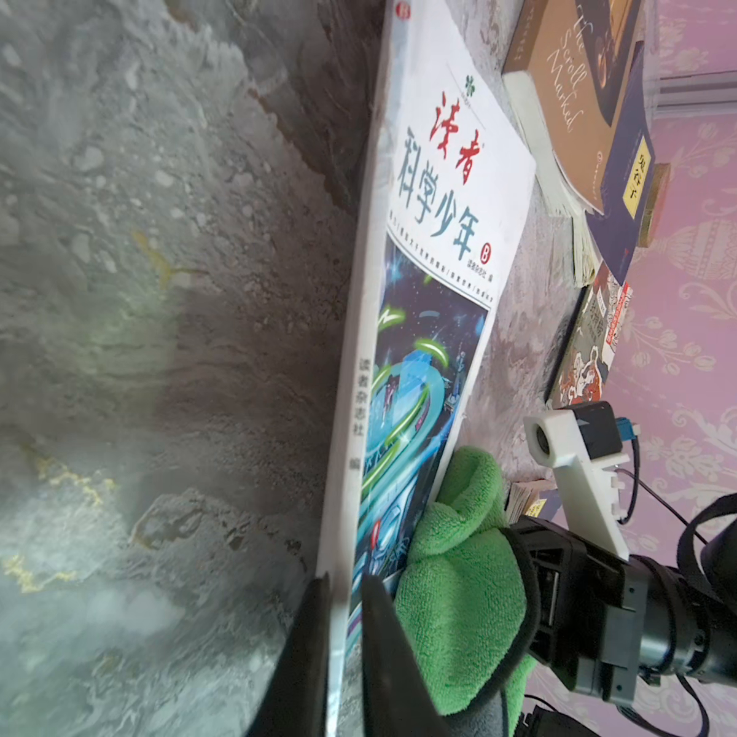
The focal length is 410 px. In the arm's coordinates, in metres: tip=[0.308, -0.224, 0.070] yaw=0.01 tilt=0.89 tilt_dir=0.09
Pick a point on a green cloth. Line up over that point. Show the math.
Green cloth: pixel (468, 597)
Spot straight below the gripper: (206, 488)
Error right in the picture ≈ 0.113 m
Error up in the picture ≈ -0.116 m
Picture right, in the arm's axes = (cos(yaw), sin(yaw)) = (cos(0.01), sin(0.01)) = (1.000, 0.010)
Picture up, in the arm's axes = (-sin(yaw), cos(yaw)) = (-0.010, 1.000)
Move = error right × picture right + error up × picture up = 0.113 × (1.000, 0.010) + (-0.116) × (-0.010, 1.000) = (0.114, -0.115) m
Goal = tip + move = (0.308, -0.224) + (0.114, -0.115) = (0.422, -0.339) m
Distance to move = √(0.114² + (-0.115)²) = 0.162 m
Lined up already (within 0.02 m)? 0.162 ≥ 0.02, so no
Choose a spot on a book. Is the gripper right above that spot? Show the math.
Book: pixel (452, 167)
Spot straight below the gripper: (206, 488)
Error right in the picture ≈ 0.138 m
Error up in the picture ≈ 0.086 m
Picture right, in the arm's axes = (cos(yaw), sin(yaw)) = (cos(0.01), sin(0.01)) = (1.000, 0.010)
Picture up, in the arm's axes = (-sin(yaw), cos(yaw)) = (-0.010, 1.000)
Move = error right × picture right + error up × picture up = 0.138 × (1.000, 0.010) + 0.086 × (-0.010, 1.000) = (0.137, 0.087) m
Goal = tip + move = (0.308, -0.224) + (0.137, 0.087) = (0.445, -0.137) m
Distance to move = √(0.137² + 0.087²) = 0.162 m
Lined up (within 0.02 m)? 0.162 ≥ 0.02, so no
